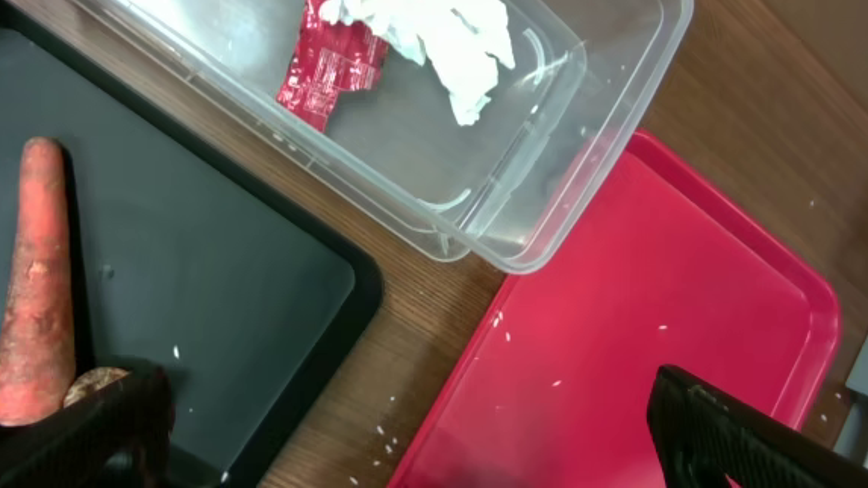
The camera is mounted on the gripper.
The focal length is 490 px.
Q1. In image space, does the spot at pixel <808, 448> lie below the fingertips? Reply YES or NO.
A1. YES.

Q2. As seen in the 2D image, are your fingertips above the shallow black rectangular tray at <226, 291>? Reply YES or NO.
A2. NO.

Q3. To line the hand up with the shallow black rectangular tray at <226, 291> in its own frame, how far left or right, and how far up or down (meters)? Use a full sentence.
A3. The alignment correction needed for the shallow black rectangular tray at <226, 291> in the gripper's own frame is 0.113 m to the left and 0.098 m down.

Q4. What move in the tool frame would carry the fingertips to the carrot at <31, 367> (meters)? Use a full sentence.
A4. In the end effector's own frame, reaching the carrot at <31, 367> takes a move of 0.188 m to the left, 0.099 m down and 0.110 m forward.

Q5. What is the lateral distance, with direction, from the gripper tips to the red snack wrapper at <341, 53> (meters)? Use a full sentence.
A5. Relative to the jaws, the side-to-side position of the red snack wrapper at <341, 53> is 0.043 m to the left.

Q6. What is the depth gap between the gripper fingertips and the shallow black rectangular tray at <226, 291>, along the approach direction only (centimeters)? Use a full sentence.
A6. The shallow black rectangular tray at <226, 291> lies ahead of the gripper tips, along the gripper axis, by 17.4 cm.

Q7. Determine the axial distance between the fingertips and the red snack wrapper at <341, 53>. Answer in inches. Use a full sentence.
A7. Looking down the gripper's axis, the fingertips are behind the red snack wrapper at <341, 53> by 9.1 in.

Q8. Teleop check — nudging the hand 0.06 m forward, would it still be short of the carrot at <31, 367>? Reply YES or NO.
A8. YES

